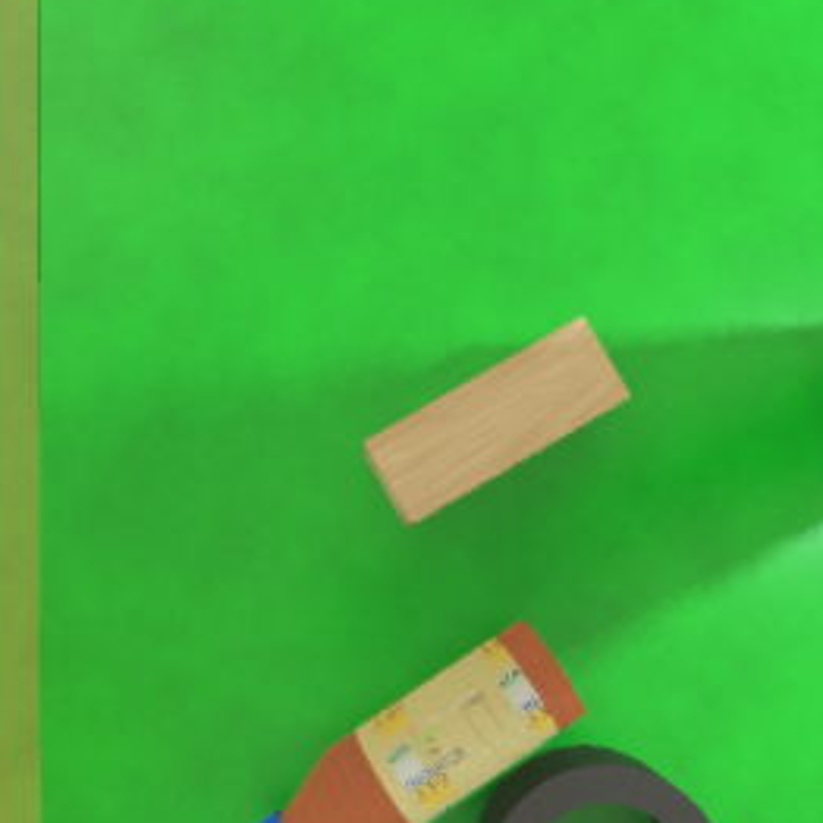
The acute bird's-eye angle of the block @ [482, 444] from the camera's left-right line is 30 deg.
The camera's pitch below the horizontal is 81 deg.
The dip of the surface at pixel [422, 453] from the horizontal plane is 0 deg.
